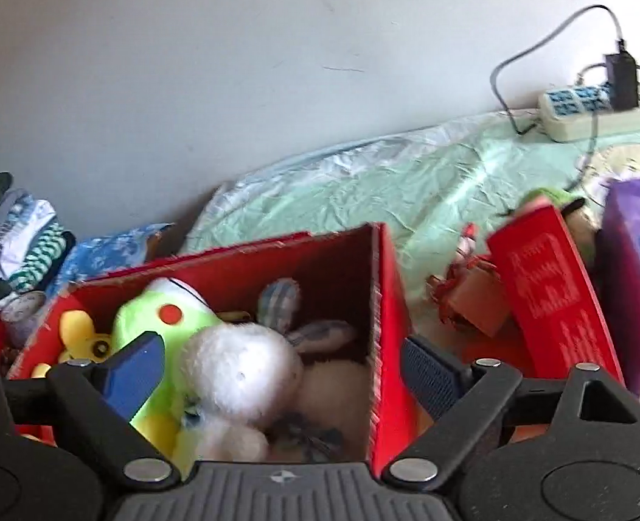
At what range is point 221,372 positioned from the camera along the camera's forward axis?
0.768 feet

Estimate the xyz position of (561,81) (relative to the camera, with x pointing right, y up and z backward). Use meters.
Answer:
(0.350, 0.246, -0.547)

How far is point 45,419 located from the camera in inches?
3.17

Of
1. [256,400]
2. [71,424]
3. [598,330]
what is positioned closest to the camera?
[71,424]

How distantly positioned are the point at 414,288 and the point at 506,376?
12.82 inches

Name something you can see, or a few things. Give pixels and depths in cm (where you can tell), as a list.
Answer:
- green toy (550, 197)
- pale green sheet (404, 179): 56.3 cm
- small red box (550, 295): 21.1 cm
- bunny (240, 368): 23.6 cm

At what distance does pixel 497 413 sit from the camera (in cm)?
7.4

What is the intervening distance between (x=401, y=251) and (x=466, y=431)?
395mm

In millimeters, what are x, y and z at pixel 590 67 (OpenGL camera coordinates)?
(355, 238, -473)

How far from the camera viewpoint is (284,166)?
681 mm

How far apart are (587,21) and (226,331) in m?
0.60

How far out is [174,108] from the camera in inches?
25.96

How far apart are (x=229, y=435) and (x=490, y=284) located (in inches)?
6.66

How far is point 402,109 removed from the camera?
2.021 feet

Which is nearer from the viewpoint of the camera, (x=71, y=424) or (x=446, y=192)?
(x=71, y=424)

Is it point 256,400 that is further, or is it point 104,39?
point 104,39

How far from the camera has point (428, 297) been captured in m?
0.40

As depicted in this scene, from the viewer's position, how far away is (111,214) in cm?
81.9
